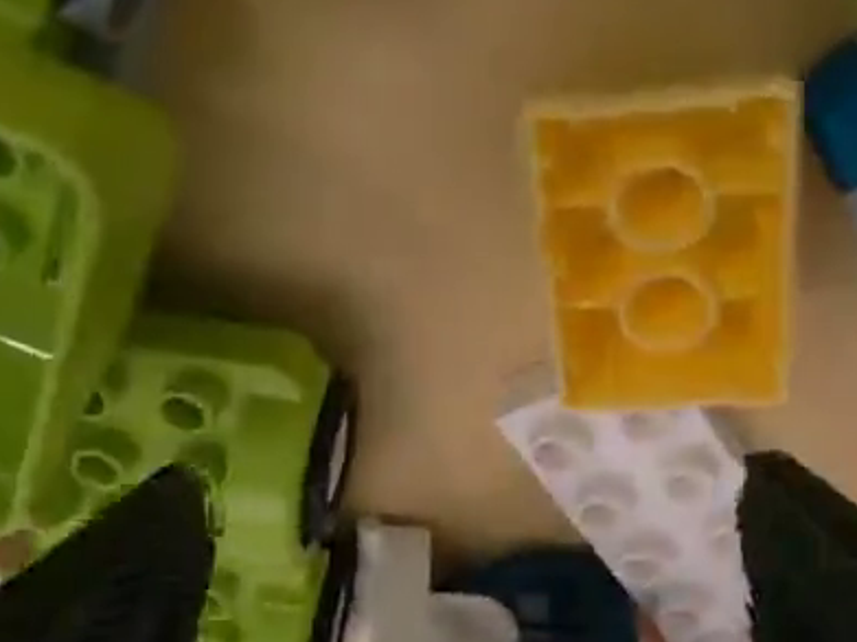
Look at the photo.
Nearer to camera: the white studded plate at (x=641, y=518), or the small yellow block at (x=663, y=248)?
The small yellow block.
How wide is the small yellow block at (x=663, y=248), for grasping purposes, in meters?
About 0.033 meters.
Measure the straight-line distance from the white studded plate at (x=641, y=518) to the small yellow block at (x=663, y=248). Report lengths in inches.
About 2.6 inches.
